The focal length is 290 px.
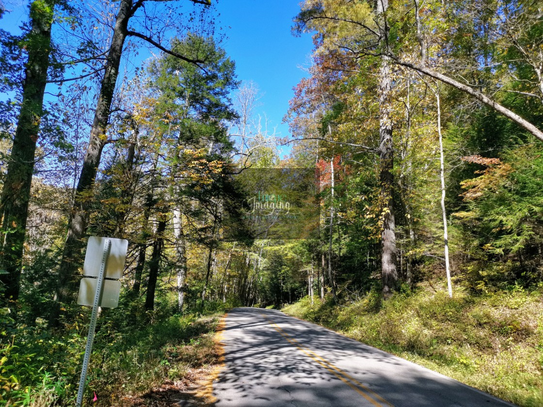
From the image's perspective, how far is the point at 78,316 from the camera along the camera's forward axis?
885 cm

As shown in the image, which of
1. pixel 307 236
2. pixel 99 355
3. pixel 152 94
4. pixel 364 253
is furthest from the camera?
pixel 307 236

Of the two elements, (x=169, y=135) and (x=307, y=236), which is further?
(x=307, y=236)

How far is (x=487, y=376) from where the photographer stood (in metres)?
6.19

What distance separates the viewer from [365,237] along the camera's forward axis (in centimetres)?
1681

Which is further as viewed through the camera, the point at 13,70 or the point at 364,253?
the point at 364,253

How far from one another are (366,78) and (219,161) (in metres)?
6.84

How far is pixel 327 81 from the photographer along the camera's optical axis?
844 inches

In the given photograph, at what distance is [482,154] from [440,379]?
11.1m

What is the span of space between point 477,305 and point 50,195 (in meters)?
17.0

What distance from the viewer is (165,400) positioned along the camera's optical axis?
4605 mm

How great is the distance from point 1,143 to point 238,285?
28538 mm

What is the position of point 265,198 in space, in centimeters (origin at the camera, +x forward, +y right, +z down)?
(2952, -62, -52)

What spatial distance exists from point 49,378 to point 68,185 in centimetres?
1106

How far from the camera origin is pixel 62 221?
516 inches

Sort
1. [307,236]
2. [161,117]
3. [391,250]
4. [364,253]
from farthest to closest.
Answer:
[307,236]
[364,253]
[391,250]
[161,117]

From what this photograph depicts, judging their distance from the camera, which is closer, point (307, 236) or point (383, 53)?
point (383, 53)

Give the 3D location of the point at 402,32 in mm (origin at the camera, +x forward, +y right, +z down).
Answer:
(10656, 4788, -6281)

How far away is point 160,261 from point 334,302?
1153cm

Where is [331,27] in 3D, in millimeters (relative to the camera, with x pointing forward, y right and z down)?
(11070, 2280, -6691)

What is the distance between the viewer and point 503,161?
10.9m

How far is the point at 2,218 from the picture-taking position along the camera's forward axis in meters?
7.39

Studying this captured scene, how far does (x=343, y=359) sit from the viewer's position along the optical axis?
737 cm
